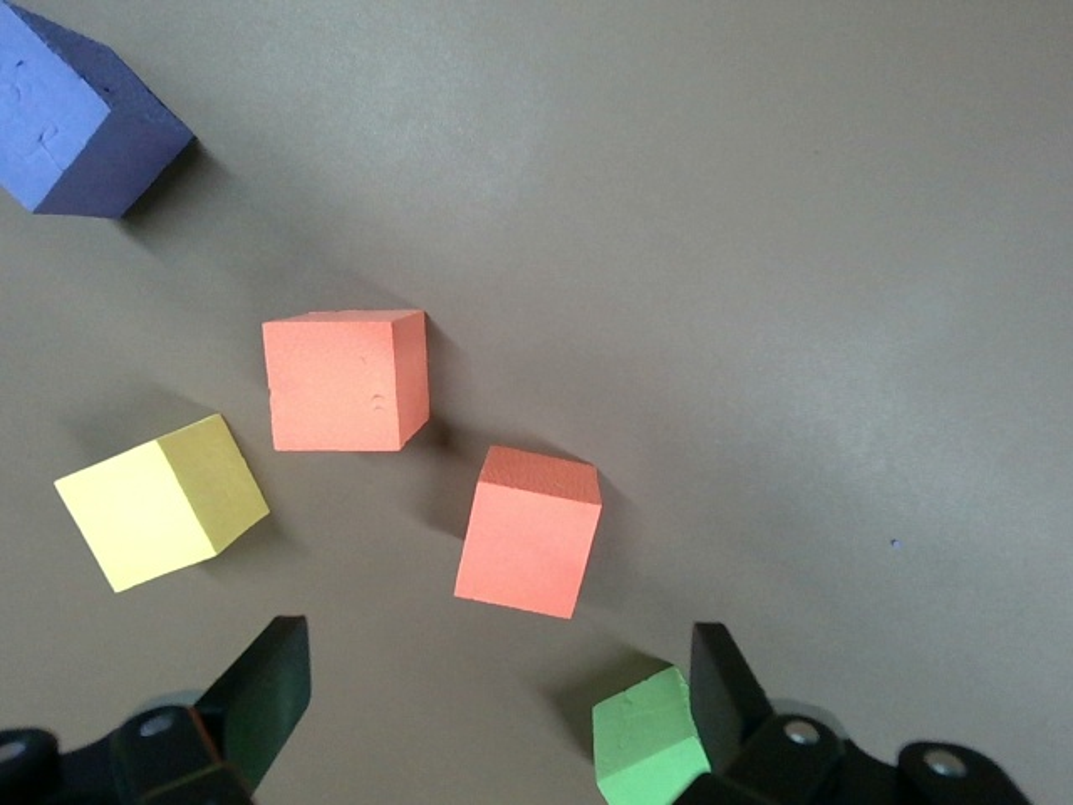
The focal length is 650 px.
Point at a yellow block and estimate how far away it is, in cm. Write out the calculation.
Position in the image: (161, 500)
Opposite edges: (139, 444), (190, 565)
Size in the image = sqrt((190 - 139)^2 + (565 - 444)^2) = 131 px
Physical size ≈ 6.4 cm
Depth = focal length * physical size / size in the image = 650 * 6.4 / 131 = 31.8 cm
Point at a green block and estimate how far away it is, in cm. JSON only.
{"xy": [644, 753], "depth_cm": 33.9}
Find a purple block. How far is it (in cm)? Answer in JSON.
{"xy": [66, 111], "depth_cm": 27.3}
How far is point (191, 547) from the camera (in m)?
0.32
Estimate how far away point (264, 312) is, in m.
0.35
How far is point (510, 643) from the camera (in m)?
0.39
